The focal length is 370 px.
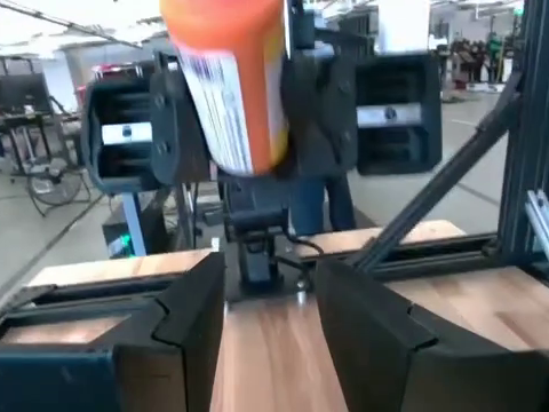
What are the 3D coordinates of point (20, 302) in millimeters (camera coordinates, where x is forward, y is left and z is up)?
(516, 378, -144)

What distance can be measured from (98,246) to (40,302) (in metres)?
2.55

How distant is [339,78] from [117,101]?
0.394ft

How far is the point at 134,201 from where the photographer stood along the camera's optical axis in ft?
4.90

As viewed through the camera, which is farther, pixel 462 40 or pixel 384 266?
pixel 462 40

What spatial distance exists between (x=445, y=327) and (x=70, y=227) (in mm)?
3809

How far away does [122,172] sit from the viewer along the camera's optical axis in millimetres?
202

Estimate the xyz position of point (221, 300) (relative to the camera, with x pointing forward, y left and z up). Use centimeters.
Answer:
(9.1, 1.3, -2.3)

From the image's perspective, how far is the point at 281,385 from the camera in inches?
14.74

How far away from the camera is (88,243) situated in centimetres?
294.0

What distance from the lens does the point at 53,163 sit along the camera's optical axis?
4292 millimetres

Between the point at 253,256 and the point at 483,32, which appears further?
the point at 483,32

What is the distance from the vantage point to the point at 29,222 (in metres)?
3.53

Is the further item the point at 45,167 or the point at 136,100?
the point at 45,167

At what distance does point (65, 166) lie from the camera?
429.9 cm

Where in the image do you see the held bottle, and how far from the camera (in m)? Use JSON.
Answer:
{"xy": [225, 81], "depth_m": 0.126}

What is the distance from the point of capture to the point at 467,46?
13.238 ft

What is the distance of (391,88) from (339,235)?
1.655 feet
